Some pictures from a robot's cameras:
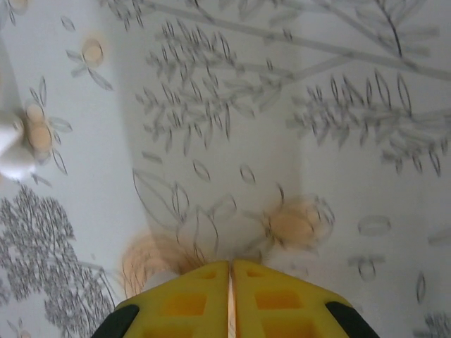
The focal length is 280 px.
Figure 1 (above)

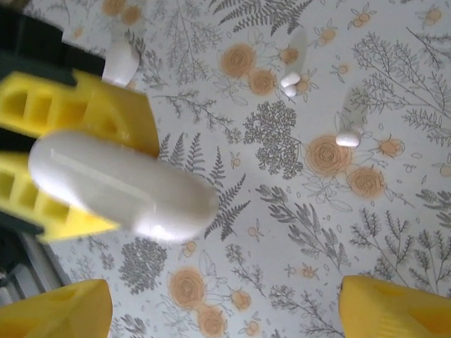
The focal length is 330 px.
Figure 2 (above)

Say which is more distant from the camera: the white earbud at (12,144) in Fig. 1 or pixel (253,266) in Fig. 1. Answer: Depth comparison of the white earbud at (12,144) in Fig. 1 and pixel (253,266) in Fig. 1: the farther is the white earbud at (12,144) in Fig. 1.
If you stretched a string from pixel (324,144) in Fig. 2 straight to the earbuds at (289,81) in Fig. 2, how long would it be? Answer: Taking depth into account, pixel (324,144) in Fig. 2 and the earbuds at (289,81) in Fig. 2 are 7.2 centimetres apart.
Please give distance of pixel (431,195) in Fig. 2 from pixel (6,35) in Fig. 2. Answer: The distance of pixel (431,195) in Fig. 2 from pixel (6,35) in Fig. 2 is about 31.6 centimetres.
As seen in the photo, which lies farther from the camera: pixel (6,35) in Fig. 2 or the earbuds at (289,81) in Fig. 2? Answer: When pixel (6,35) in Fig. 2 and the earbuds at (289,81) in Fig. 2 are compared by camera distance, the farther is the earbuds at (289,81) in Fig. 2.
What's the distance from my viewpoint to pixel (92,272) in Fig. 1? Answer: Pixel (92,272) in Fig. 1 lies at roughly 11.4 centimetres from the camera.
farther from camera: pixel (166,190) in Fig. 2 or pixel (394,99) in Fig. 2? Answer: Of the pair pixel (166,190) in Fig. 2 and pixel (394,99) in Fig. 2, the one farther out is pixel (394,99) in Fig. 2.
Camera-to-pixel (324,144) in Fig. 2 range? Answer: From the lens, pixel (324,144) in Fig. 2 is about 31.7 centimetres away.
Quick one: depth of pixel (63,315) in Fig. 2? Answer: Pixel (63,315) in Fig. 2 lies at roughly 6.9 centimetres from the camera.
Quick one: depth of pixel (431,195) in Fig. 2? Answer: Pixel (431,195) in Fig. 2 is at a depth of 27.9 centimetres.
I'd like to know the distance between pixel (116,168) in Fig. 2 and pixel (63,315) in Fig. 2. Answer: The distance of pixel (116,168) in Fig. 2 from pixel (63,315) in Fig. 2 is about 4.0 centimetres.
